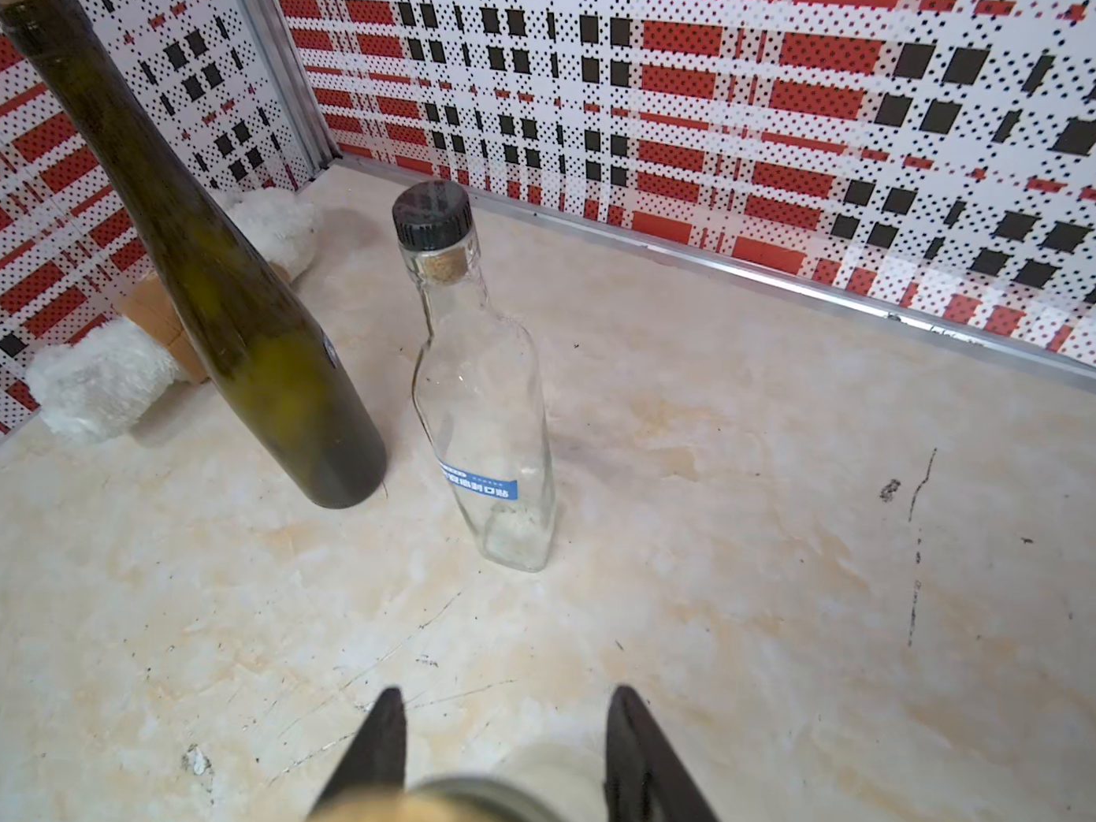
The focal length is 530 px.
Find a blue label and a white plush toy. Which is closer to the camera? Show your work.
Blue label: at (481, 485), depth ≈ 29.2 cm
White plush toy: at (120, 375), depth ≈ 47.7 cm
Comparison: 29.2 < 47.7
Closer to the camera: blue label
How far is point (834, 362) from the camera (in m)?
0.45
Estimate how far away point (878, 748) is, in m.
0.30
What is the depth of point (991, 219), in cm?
41.6
